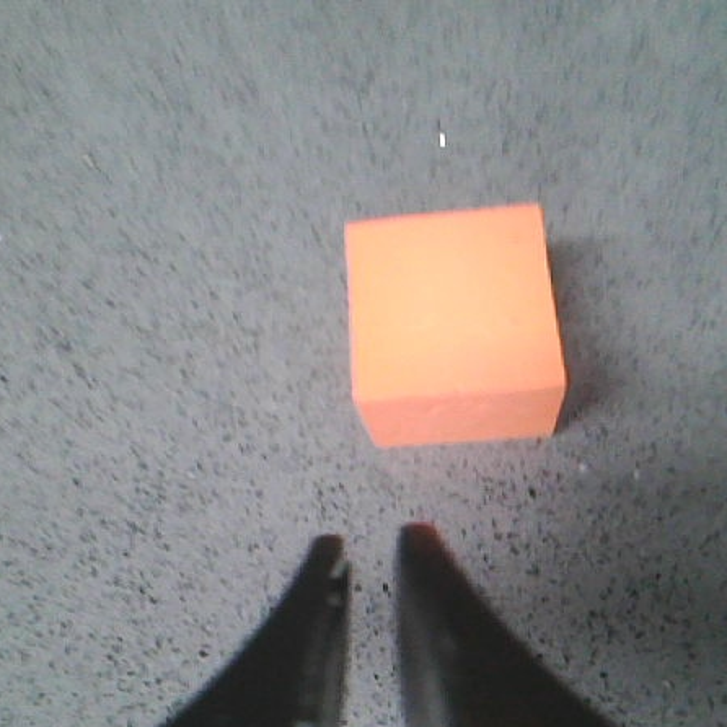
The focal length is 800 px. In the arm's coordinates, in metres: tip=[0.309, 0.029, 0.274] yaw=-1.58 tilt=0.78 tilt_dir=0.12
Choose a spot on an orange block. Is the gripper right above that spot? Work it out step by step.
Orange block: at (457, 351)
Spot straight below the gripper: (450, 663)
Gap right in the picture: about 0.010 m
Gap up in the picture: about 0.080 m
Picture right, in the arm's axes = (cos(yaw), sin(yaw)) = (cos(-1.58), sin(-1.58)) = (-0.009, -1.000)
Picture up, in the arm's axes = (-sin(yaw), cos(yaw)) = (1.000, -0.009)
Move = gap right * picture right + gap up * picture up = 0.010 * (-0.009, -1.000) + 0.080 * (1.000, -0.009) = (0.080, -0.011) m
Target = tip + move = (0.309, 0.029) + (0.080, -0.011) = (0.389, 0.018) m
Length of the move = sqrt(0.080^2 + (-0.011)^2) = 0.081 m
Lined up (within 0.02 m)? 0.081 >= 0.02, so no
